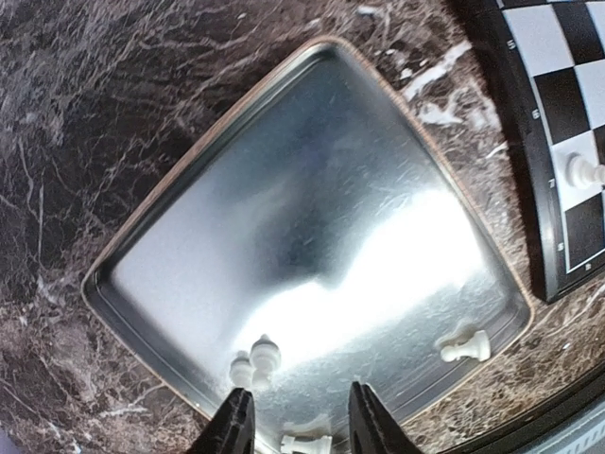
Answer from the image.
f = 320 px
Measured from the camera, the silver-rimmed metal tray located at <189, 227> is 14 centimeters away.
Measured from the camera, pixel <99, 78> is 13 centimeters away.
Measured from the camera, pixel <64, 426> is 18 centimeters away.
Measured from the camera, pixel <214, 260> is 14 centimeters away.
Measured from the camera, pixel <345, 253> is 14 centimeters away.
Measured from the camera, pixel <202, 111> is 13 centimeters away.
